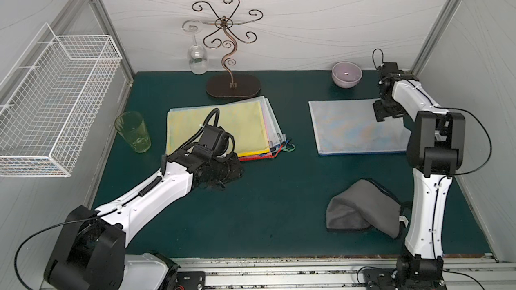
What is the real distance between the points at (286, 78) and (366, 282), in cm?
72.6
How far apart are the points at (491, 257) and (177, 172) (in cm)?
88.3
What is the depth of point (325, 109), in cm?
112.7
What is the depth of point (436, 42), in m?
1.120
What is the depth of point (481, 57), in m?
0.907
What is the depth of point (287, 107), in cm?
113.0
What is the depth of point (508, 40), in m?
0.809
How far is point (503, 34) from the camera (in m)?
0.825
